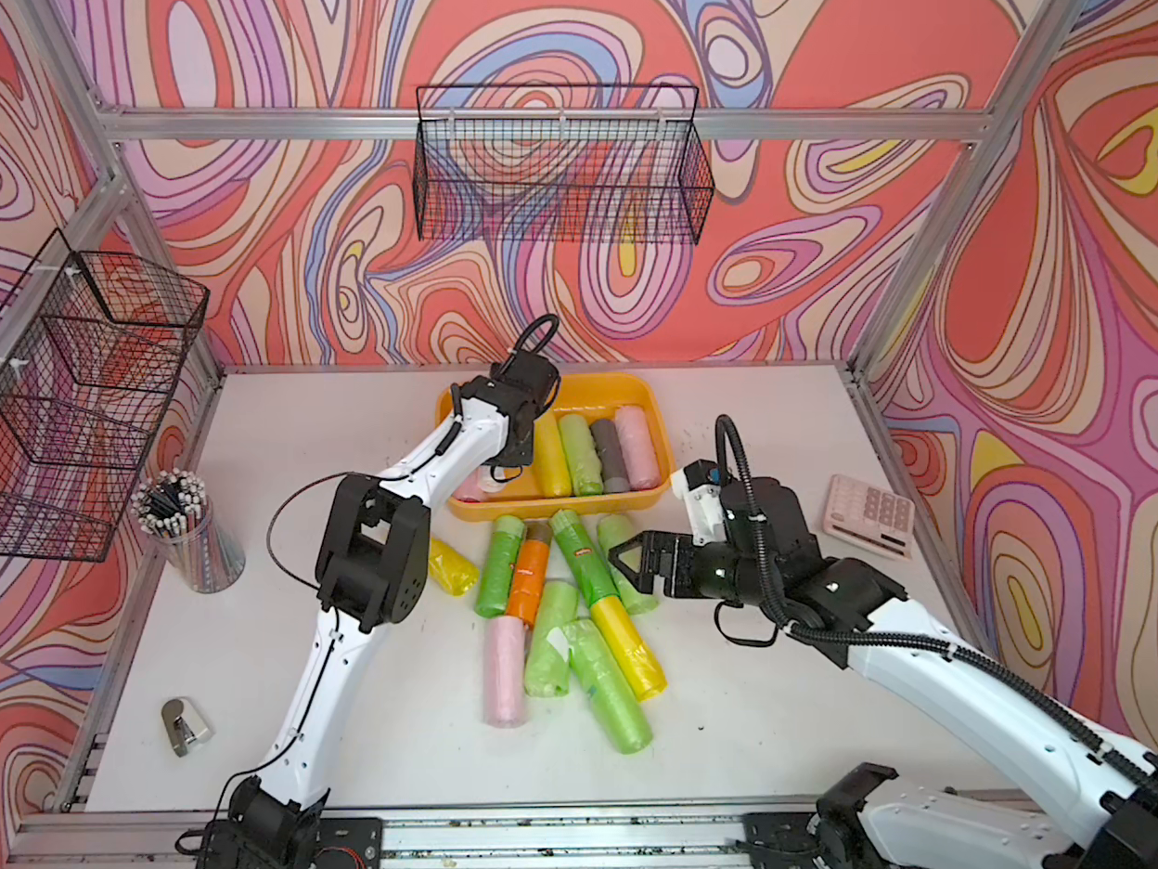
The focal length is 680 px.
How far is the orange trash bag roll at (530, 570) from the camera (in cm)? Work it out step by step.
Real size: about 14.5 cm
Edge pixels: (519, 620), (542, 520)
Size in the image = sqrt((542 - 519)^2 + (620 - 520)^2) = 103 px
Depth = focal length * real size / size in the image = 680 * 14.5 / 103 = 95.7 cm
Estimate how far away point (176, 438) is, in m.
1.147
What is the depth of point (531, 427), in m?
0.824
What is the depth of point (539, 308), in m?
1.162
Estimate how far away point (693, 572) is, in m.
0.701
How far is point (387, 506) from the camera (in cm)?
64.6
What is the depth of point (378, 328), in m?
1.198
